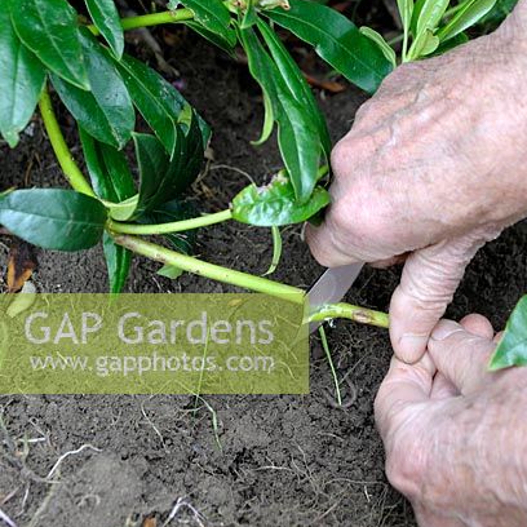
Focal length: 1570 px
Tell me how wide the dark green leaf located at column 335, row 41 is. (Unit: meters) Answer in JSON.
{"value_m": 0.019}
